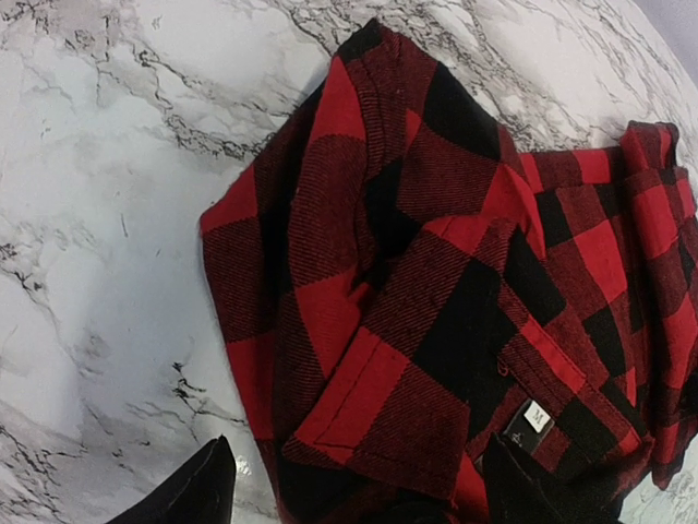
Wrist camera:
How much is the distance from the spot at (71,287) to the spot at (472,475)?
(a) 24.7 centimeters
(b) 16.0 centimeters
Answer:
b
I want to know how far the spot at (556,329) is from the camera.
(a) 13.0 centimeters
(b) 6.9 centimeters
Answer:
a
Depth of the spot at (472,475) from the viewer?
(a) 10.9 centimeters
(b) 6.1 centimeters
(c) 3.4 centimeters
(d) 1.9 centimeters
Answer:
a
How far from the camera would you say the spot at (109,268) is?
(a) 11.5 centimeters
(b) 3.0 centimeters
(c) 5.8 centimeters
(d) 22.5 centimeters
Answer:
a
